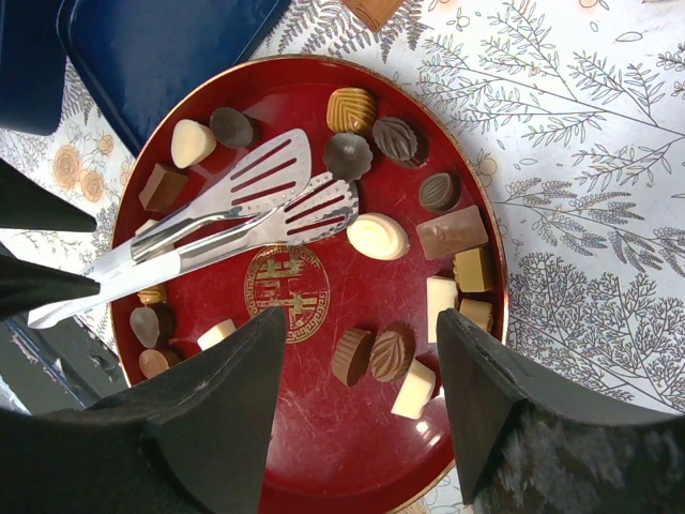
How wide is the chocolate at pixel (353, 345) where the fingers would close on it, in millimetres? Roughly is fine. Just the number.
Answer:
22
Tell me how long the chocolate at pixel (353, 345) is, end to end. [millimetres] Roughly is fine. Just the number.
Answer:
32
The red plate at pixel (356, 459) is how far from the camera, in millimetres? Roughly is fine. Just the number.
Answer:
300
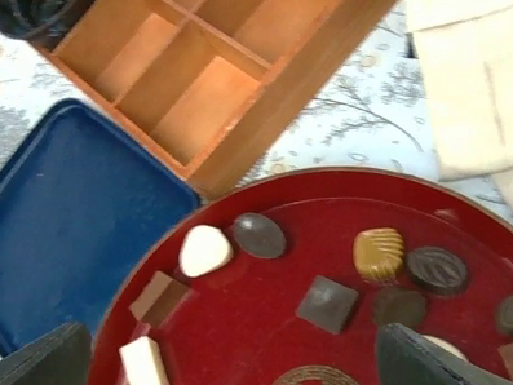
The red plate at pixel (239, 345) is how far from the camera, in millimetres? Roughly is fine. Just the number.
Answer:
351
